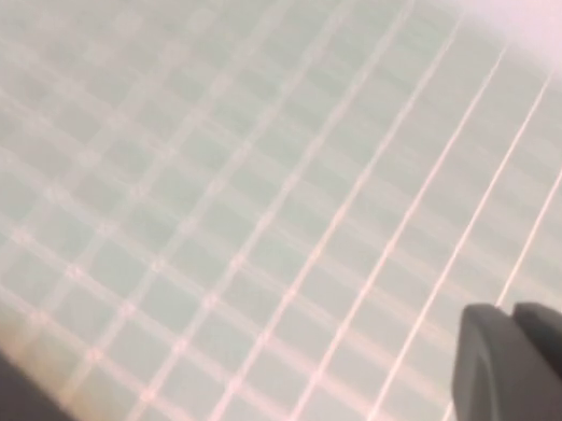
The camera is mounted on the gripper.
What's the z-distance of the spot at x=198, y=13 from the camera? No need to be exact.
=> 62 centimetres
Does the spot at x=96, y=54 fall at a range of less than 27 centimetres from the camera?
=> no
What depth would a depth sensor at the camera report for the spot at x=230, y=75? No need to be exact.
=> 60 centimetres
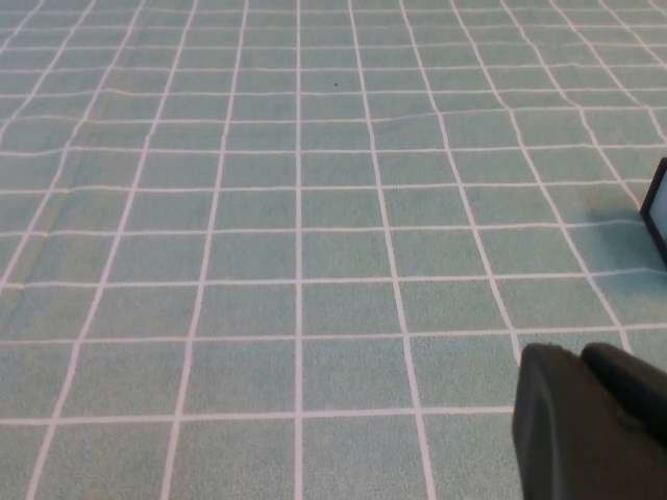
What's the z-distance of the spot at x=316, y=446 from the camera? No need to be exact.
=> 25 centimetres
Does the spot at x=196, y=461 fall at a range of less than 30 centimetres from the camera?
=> yes
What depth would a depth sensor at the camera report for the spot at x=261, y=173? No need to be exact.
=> 39 centimetres
